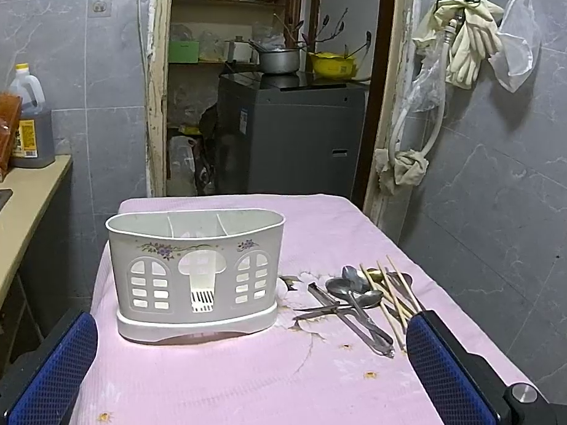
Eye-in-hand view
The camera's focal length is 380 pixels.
### In a horizontally flipped, selfie-style version of this photo, is the white utensil holder at pixel (191, 272) on the right or left?
right

### In an unaltered print of this photo, which half, right or left, should you tell a friend to check for the bag at pixel (512, 64)?
right

